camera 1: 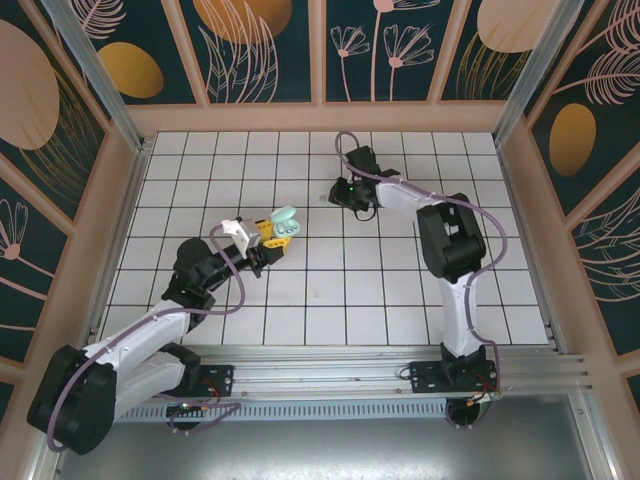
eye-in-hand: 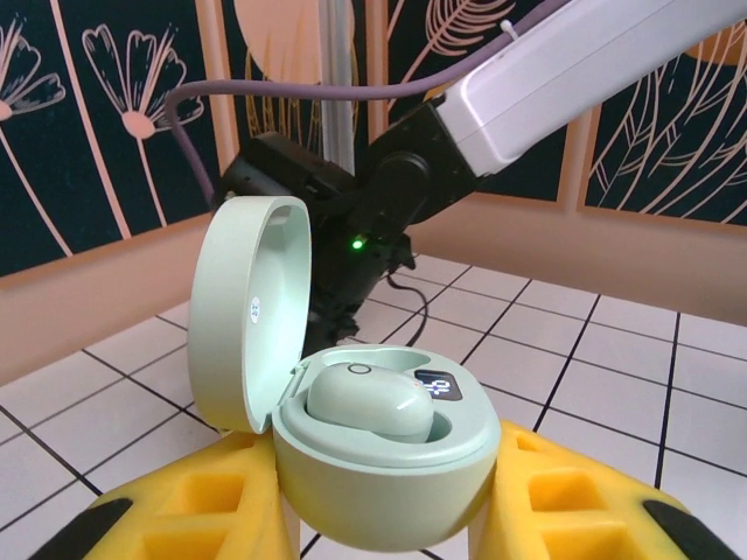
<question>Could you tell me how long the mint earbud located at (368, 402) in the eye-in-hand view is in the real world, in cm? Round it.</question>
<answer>I make the mint earbud located at (368, 402) in the eye-in-hand view about 2 cm.</answer>
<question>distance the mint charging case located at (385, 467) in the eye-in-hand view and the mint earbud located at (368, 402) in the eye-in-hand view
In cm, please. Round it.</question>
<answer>Somewhere around 1 cm.</answer>
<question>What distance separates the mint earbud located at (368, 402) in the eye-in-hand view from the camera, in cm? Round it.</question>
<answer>Around 7 cm.</answer>
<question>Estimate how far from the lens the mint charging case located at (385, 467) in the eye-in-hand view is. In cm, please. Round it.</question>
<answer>The mint charging case located at (385, 467) in the eye-in-hand view sits about 6 cm away.</answer>
